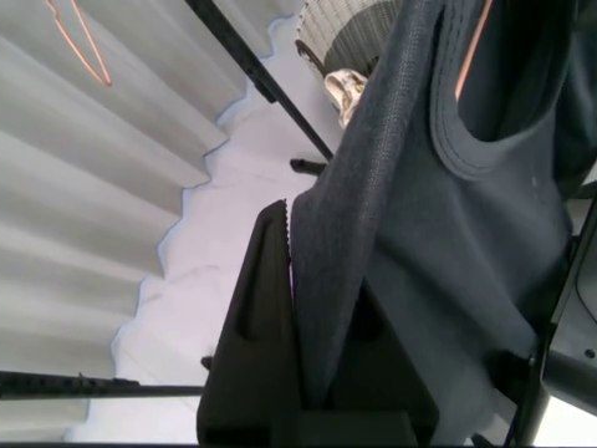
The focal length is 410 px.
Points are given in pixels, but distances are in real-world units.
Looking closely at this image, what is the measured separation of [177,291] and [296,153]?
2.155ft

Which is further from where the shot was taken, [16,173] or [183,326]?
[183,326]

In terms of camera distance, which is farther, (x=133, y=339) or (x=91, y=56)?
(x=133, y=339)

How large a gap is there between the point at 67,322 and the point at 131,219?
0.411m

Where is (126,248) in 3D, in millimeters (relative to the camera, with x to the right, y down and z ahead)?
(-620, 88, 1401)

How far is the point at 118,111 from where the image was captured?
120.8cm

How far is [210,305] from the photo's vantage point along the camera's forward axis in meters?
1.353

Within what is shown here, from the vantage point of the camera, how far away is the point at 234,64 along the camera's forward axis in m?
1.581

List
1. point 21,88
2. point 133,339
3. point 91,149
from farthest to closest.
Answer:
point 133,339
point 91,149
point 21,88

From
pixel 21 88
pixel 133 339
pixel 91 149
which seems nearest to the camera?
pixel 21 88

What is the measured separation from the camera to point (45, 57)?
3.333ft

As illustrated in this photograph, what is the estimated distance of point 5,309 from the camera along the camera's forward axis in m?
1.109

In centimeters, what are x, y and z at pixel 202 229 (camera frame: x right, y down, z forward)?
(-36.2, 2.1, 149.1)

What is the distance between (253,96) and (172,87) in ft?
1.149

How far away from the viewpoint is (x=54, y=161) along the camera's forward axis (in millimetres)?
1093

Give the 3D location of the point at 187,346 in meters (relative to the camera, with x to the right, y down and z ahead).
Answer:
(-0.377, 0.415, 1.335)

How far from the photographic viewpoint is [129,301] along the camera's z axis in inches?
58.04

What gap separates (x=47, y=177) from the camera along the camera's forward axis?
44.13 inches

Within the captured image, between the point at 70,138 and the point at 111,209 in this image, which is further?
the point at 111,209

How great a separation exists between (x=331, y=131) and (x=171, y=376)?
1.011 metres

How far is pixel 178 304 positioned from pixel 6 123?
0.778 meters

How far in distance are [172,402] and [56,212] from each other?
71.4 cm

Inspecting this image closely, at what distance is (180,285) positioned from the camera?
4.739 feet
